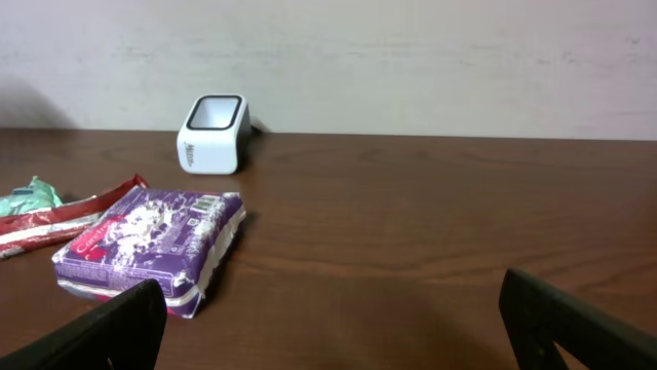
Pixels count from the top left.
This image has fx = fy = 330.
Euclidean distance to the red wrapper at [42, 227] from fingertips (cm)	39.8
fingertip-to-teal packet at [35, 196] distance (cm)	43.4
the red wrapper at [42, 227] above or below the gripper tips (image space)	above
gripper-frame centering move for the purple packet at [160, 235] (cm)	left: 14.2; down: 8.7
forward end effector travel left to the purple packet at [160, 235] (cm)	16.7
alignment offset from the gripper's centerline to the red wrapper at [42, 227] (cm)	left: 30.4; down: 11.8
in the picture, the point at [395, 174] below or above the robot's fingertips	above
